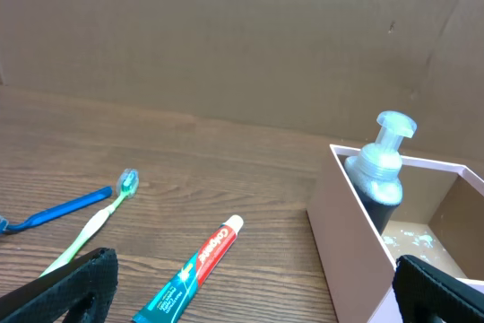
(1) Left or right of the claw is the box located at (x=348, y=242)?
a: left
b: right
Solution: b
(2) The bottle located at (x=379, y=175) sideways from the fingers: how far?
a: left by 12cm
b: right by 12cm
Solution: b
(3) How much does the wrist need to advance for the fingertips to be even with the bottle located at (x=379, y=175)?
a: 35cm
b: 68cm
c: 18cm
Solution: c
(4) From the fingertips, how far forward (along the gripper axis) is the box located at (x=348, y=242)?
a: 28cm
b: 19cm
c: 13cm
Solution: c
